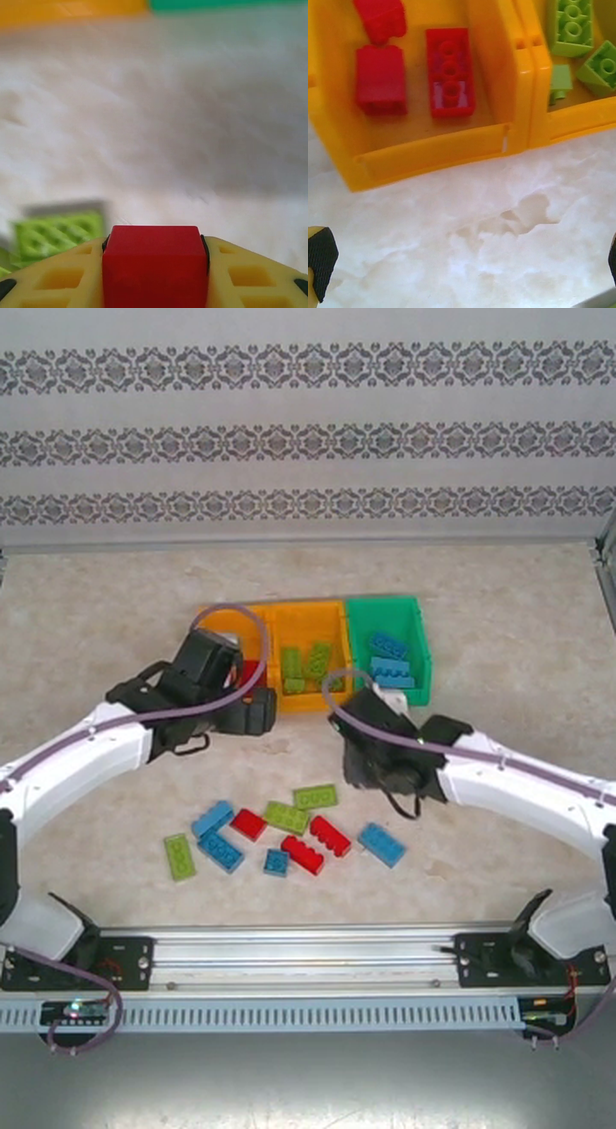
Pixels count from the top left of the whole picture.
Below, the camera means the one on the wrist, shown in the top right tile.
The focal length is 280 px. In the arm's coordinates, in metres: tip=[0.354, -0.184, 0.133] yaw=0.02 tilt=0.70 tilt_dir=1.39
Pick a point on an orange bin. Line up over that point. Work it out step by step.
Orange bin: at (424, 157)
Where the gripper would land: (445, 221)
Offset right in the image: about -0.017 m
Offset up in the image: about 0.041 m
Image right, in the arm's axes = (cos(yaw), sin(yaw)) = (cos(0.02), sin(0.02)) = (1.000, 0.020)
Image up, in the arm's axes = (-sin(yaw), cos(yaw)) = (-0.020, 1.000)
Move = offset right * image right + offset up * image up = -0.017 * (1.000, 0.020) + 0.041 * (-0.020, 1.000) = (-0.018, 0.041) m
Target = tip + move = (0.354, -0.184) + (-0.018, 0.041) = (0.336, -0.143) m
Length of the move = sqrt((-0.018)^2 + 0.041^2) = 0.045 m
Lined up already (within 0.02 m)? 0.045 >= 0.02, so no
